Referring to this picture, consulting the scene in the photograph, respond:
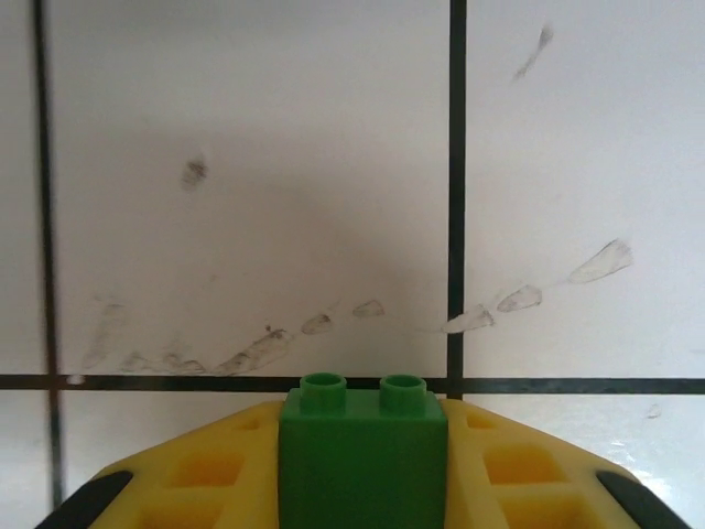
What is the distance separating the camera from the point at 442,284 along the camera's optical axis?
10.4 cm

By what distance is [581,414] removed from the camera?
0.105 m

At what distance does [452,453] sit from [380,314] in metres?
0.040

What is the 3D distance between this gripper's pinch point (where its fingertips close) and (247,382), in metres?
0.030

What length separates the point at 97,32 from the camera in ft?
0.339

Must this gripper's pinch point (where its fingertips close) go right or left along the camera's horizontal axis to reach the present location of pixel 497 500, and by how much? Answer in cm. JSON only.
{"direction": "right", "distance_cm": 1.8}

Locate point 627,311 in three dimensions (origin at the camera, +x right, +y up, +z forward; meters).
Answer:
(0.066, -0.011, 0.103)

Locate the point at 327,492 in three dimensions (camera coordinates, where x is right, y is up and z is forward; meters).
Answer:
(-0.004, -0.039, 0.075)

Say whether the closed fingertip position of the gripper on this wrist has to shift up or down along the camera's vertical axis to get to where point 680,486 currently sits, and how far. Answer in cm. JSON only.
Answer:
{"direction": "down", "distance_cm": 1.9}

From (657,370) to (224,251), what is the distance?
0.355 feet

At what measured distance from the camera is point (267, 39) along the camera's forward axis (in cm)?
10.2

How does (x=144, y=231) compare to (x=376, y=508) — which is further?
(x=144, y=231)

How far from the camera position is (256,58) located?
10.3 centimetres

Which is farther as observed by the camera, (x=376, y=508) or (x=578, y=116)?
(x=578, y=116)

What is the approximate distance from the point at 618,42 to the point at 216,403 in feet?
0.422

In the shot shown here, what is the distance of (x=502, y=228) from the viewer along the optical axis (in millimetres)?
103

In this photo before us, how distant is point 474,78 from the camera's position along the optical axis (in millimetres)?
101

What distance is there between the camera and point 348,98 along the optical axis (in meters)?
0.102

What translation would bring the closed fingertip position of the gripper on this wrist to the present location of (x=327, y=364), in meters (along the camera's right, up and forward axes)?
(-0.007, 0.011, 0.012)

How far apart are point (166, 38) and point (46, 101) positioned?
0.033 m

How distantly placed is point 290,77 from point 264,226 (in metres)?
0.036

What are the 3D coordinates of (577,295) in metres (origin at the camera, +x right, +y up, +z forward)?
(0.054, -0.007, 0.103)

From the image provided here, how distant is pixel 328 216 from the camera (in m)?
0.104

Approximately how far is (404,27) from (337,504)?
10.2cm
